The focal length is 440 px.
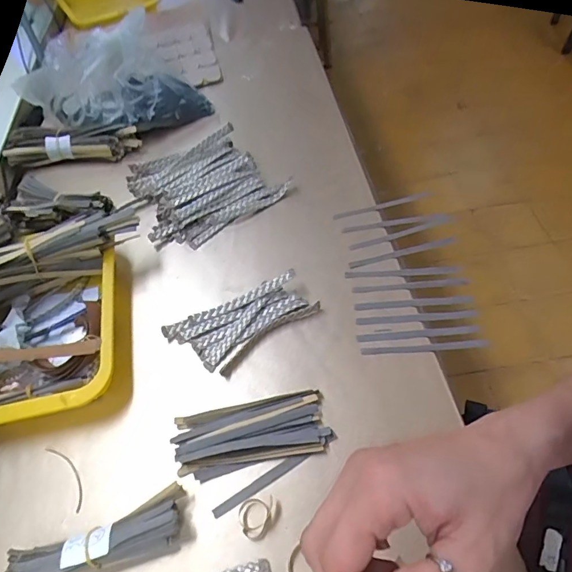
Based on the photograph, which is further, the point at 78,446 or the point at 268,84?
the point at 268,84

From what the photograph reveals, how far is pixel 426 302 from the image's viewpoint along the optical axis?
506mm

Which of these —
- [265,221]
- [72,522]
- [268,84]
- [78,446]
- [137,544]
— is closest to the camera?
[137,544]

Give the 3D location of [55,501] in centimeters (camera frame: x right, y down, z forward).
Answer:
(-22.0, 20.5, 41.0)

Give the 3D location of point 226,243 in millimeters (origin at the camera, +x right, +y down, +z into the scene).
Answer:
(-80, -57, 594)

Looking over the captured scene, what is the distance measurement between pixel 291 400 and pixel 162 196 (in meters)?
0.343

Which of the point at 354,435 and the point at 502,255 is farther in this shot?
the point at 502,255

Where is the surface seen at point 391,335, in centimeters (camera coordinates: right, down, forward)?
(11.6, 5.5, 48.9)

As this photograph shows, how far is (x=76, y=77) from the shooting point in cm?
70.5

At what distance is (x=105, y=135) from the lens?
692 mm

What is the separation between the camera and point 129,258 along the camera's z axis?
57.9 cm

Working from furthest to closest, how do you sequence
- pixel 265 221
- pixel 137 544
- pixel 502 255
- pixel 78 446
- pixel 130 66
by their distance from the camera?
pixel 502 255 > pixel 130 66 > pixel 265 221 > pixel 78 446 > pixel 137 544

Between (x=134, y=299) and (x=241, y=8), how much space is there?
0.847m

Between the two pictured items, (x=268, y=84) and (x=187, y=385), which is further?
(x=268, y=84)

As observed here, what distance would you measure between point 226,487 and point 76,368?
8.64 inches

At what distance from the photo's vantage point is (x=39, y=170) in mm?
710

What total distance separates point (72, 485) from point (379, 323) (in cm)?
35.7

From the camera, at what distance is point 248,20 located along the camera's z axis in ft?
3.498

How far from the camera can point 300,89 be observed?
2.806 feet

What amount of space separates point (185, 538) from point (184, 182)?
0.448m

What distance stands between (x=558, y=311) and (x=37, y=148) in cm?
141.7

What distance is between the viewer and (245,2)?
1067 mm

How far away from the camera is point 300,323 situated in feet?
1.657
